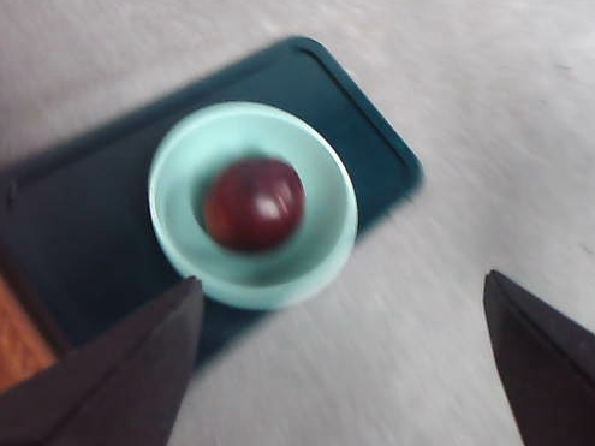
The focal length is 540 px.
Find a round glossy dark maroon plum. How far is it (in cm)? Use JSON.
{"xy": [255, 200], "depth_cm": 33.2}
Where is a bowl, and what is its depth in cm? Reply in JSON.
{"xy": [220, 134], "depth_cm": 35.0}
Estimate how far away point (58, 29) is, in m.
0.390
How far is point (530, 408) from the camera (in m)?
0.099
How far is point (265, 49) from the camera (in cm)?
44.4
